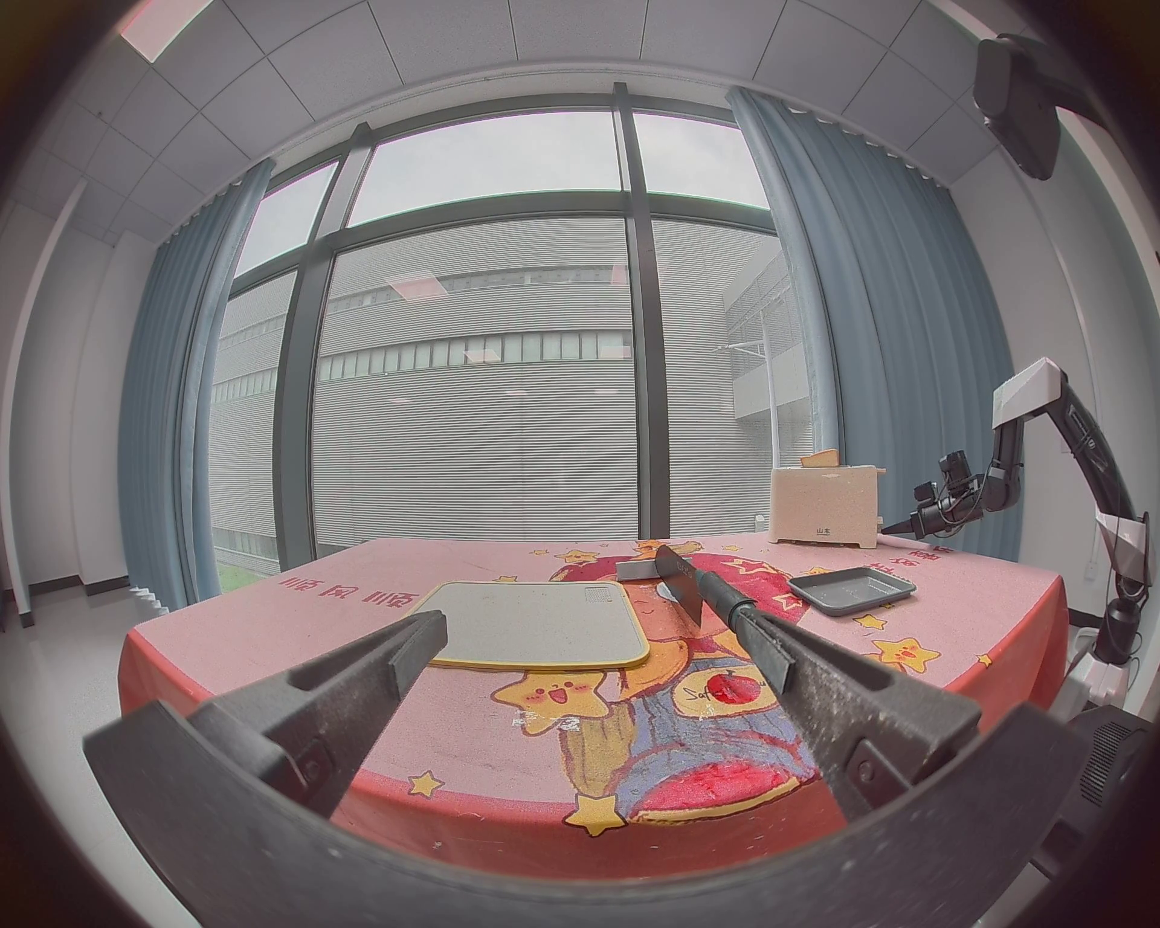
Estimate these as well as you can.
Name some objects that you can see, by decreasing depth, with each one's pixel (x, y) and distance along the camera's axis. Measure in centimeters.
beige toaster: [821, 500], 52.6 cm
white cutting board: [505, 625], 30.2 cm

